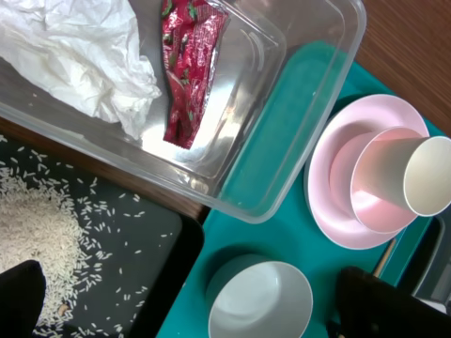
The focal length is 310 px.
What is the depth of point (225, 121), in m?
0.31
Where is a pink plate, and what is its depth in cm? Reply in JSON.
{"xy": [381, 112], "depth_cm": 36.0}
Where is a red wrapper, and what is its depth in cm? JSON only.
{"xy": [194, 22], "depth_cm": 25.6}
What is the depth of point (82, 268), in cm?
29.9
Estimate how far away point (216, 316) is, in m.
0.35
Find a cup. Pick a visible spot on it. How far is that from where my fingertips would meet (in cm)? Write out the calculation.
Where the fingertips would meet: at (189, 277), depth ≈ 9.5 cm
Cup: at (258, 295), depth ≈ 36.4 cm
Forward = object depth - fingertip depth = 36.4 - 9.5 = 26.9 cm
Right of the fingertips ≈ 8.0 cm
Down from the fingertips ≈ 11.6 cm
Straight-line distance = √(forward² + right² + down²) = √(26.9² + 8.0² + 11.6²) = 30.4 cm
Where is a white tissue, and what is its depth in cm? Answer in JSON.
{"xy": [66, 40], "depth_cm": 23.3}
